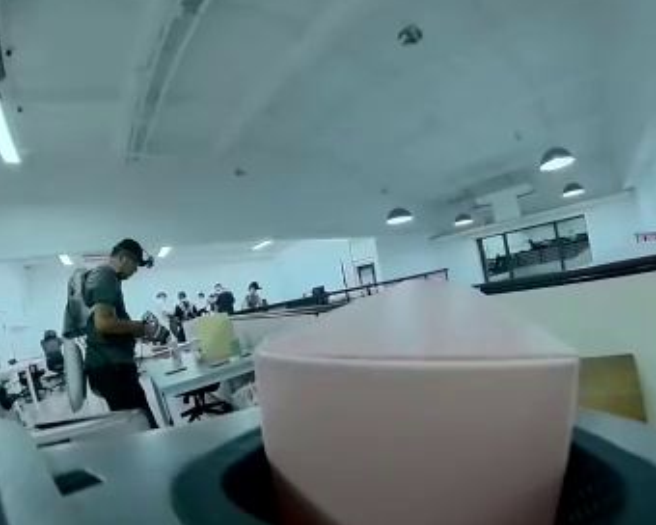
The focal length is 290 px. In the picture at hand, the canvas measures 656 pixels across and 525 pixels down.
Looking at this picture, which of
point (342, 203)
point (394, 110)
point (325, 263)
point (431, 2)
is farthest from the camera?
point (325, 263)

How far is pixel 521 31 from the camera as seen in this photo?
2185 millimetres

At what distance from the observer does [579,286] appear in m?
0.657

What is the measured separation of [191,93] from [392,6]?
2.425 meters

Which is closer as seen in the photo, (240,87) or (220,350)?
(220,350)

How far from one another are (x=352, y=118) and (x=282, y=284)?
5.039 m

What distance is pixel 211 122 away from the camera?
3897 mm

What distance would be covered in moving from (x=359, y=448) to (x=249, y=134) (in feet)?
15.769

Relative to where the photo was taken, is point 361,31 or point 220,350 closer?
point 220,350

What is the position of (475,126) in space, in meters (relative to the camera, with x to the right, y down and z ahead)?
(2.296, -2.292, 4.081)

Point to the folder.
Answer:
[417, 441]

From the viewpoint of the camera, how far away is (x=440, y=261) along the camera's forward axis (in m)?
6.903

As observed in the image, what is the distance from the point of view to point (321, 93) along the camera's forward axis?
3502 millimetres

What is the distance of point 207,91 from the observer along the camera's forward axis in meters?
3.271

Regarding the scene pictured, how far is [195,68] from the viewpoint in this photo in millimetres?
2856

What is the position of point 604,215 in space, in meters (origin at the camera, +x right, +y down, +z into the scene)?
(5.744, -1.060, 4.287)

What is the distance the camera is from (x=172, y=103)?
3.345m

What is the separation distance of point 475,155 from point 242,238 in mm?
4716
